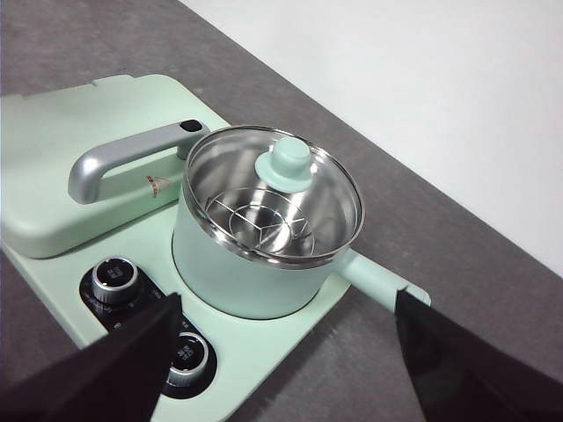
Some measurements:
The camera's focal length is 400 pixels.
would 60cm of forward travel leave the gripper short of the lid at 284,215
Yes or no? No
